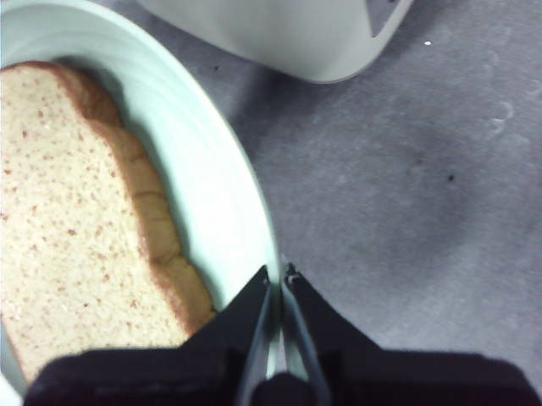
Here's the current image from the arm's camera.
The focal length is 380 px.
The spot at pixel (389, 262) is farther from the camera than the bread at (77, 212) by 4.1 inches.
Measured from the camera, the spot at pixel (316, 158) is 11.9 inches away.
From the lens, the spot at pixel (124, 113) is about 6.6 inches away.
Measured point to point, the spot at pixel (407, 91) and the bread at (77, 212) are 9.3 inches apart.
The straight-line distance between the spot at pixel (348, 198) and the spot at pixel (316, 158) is 1.6 inches.
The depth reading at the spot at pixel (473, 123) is 10.6 inches.
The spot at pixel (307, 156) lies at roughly 12.0 inches from the camera.
